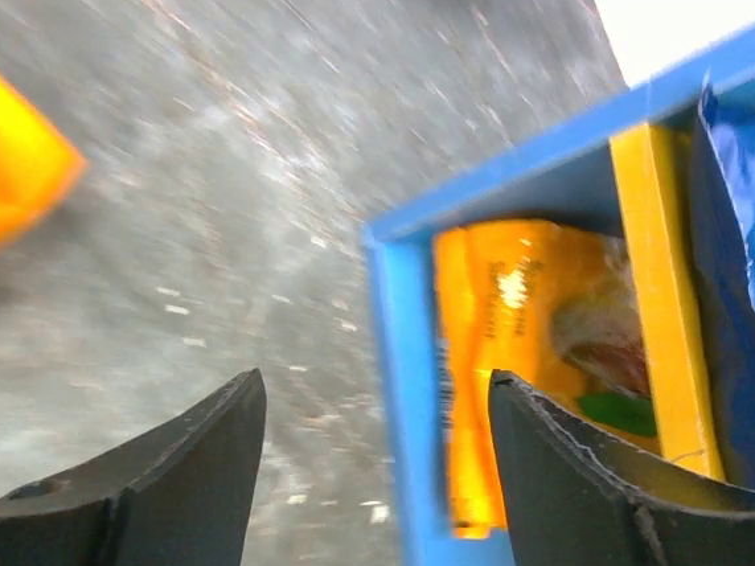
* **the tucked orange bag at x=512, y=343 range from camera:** 231 mm
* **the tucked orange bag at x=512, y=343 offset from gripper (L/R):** 54 mm right
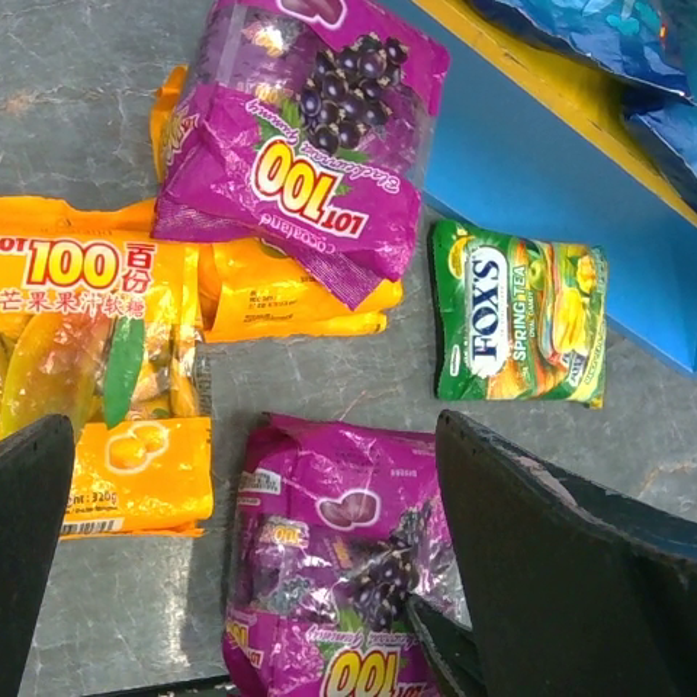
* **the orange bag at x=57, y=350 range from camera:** 285 mm
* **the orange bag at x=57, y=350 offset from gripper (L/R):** 89 mm left
